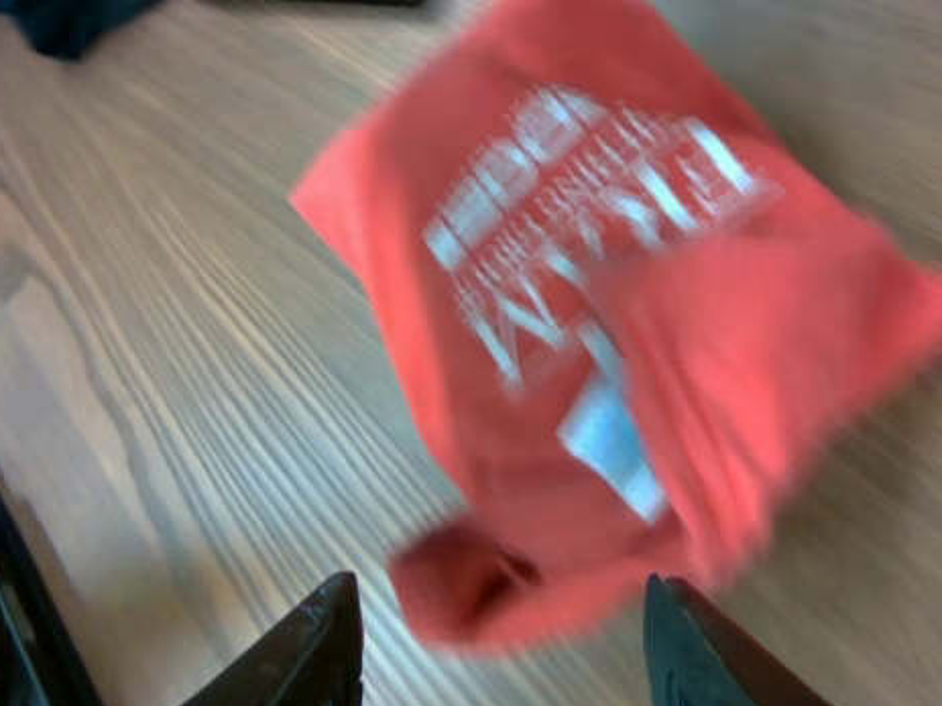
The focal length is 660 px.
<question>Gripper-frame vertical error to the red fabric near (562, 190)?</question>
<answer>up: 3.5 cm</answer>
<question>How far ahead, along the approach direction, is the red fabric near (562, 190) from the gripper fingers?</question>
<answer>13.8 cm</answer>
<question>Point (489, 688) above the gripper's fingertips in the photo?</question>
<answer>nope</answer>
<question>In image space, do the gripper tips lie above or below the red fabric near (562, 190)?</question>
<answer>below</answer>
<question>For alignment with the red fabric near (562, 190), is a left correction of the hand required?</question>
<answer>nope</answer>
